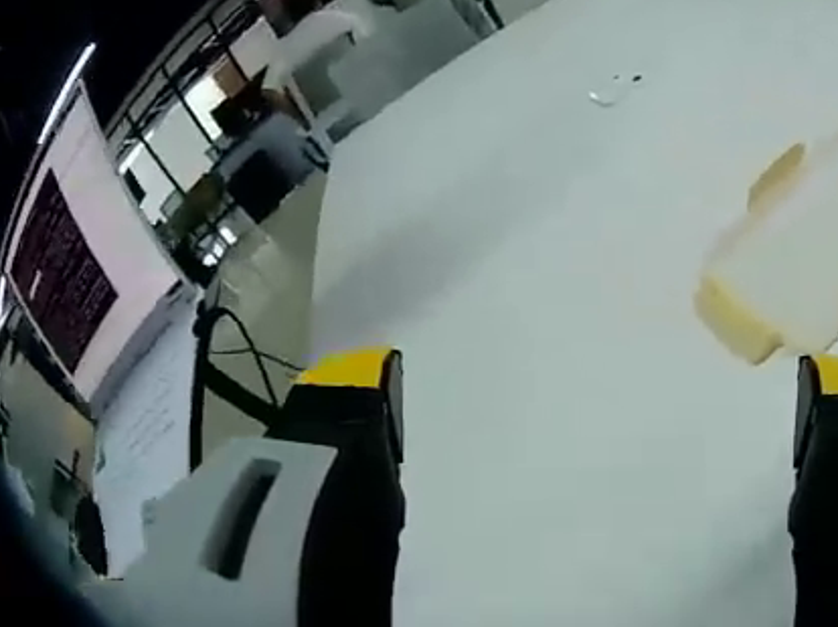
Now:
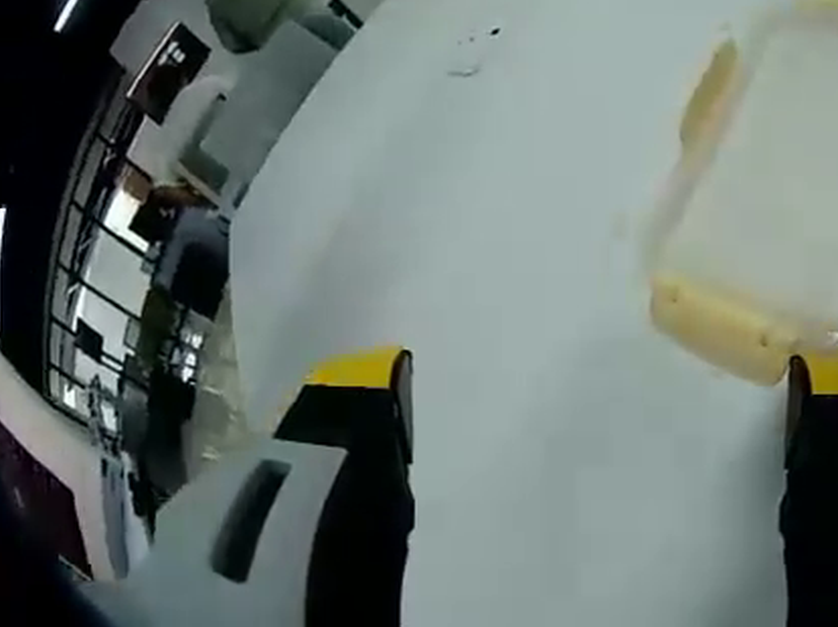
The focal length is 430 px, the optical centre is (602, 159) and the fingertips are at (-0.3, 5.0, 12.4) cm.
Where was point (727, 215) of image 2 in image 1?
[761, 257]
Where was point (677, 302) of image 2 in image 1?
[714, 301]
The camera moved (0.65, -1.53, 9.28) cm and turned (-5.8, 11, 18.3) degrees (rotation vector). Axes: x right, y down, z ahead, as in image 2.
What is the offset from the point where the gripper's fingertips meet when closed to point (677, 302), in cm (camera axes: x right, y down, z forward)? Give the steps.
Same point in image 1: (714, 301)
Lens distortion: small
Corrected for the turn = (714, 301) rotated by (5.8, -11, -18.3) degrees = (658, 224)
Parallax in y = 224 − 302 = -78 px
Pixels from centre = 224 − 159 = 65 px
Depth = (focal length × move down − pixels from centre × move ahead) ÷ parallax = (430 × (-1.53) − 65 × 9.28) ÷ (-78) = (-657.9 − 603.2) ÷ (-78) = -1261.1 ÷ (-78) = 16.2 cm
Right of the camera ≈ 3.0 cm
Down from the camera ≈ 5.7 cm
Offset = (right, down, depth) − fingertips = (3.0, 5.7, 16.2) − (-0.3, 5.0, 12.4) = (3.3, 0.7, 3.8) cm
If I closed now, would that point be between the fingertips? no
